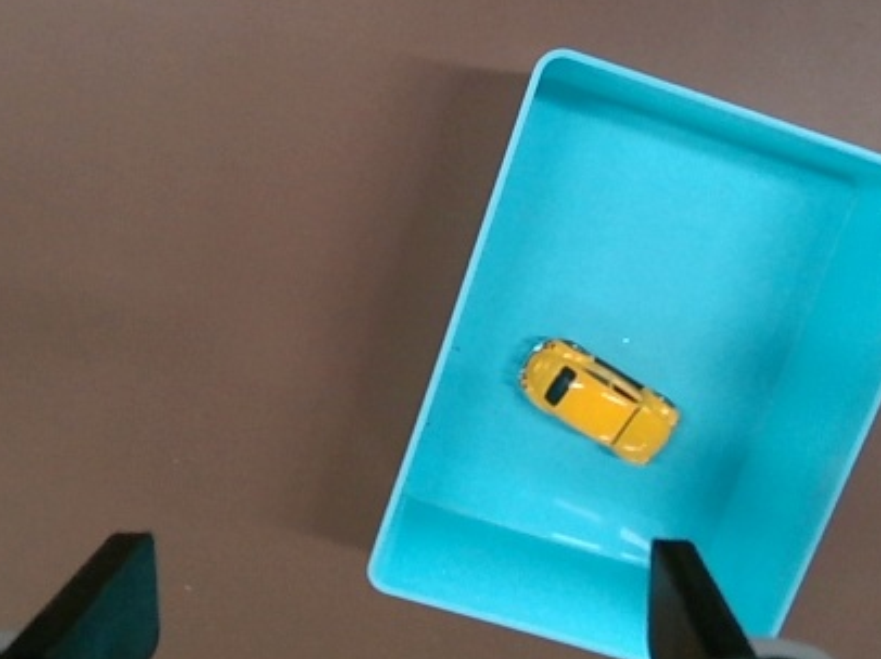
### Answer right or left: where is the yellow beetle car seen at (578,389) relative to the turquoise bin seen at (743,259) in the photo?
left

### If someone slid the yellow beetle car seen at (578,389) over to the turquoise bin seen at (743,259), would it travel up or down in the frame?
up

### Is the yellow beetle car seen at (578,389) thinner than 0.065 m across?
yes

